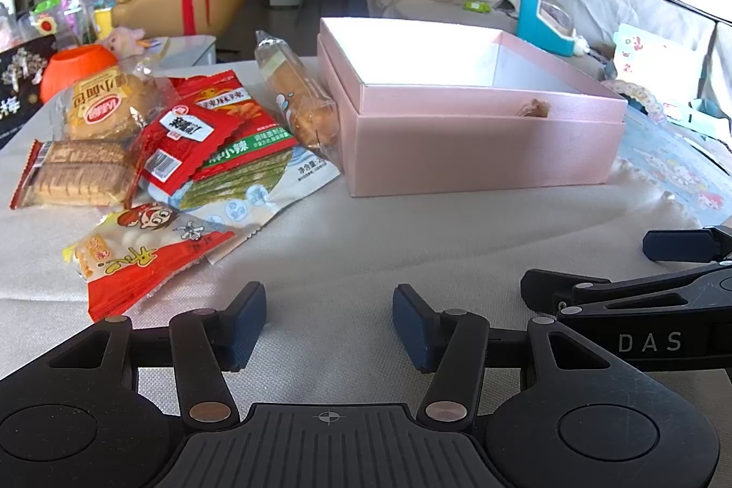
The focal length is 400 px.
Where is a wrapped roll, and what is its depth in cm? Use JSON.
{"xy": [300, 103], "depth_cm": 25.4}
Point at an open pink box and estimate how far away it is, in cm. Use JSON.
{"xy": [482, 146], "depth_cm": 21.5}
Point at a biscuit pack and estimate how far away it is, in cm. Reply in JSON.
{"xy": [75, 173], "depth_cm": 20.4}
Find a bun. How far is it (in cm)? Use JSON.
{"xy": [113, 106], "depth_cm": 24.9}
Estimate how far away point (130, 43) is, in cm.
87.8
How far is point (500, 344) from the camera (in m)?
0.087
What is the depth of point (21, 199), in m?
0.206
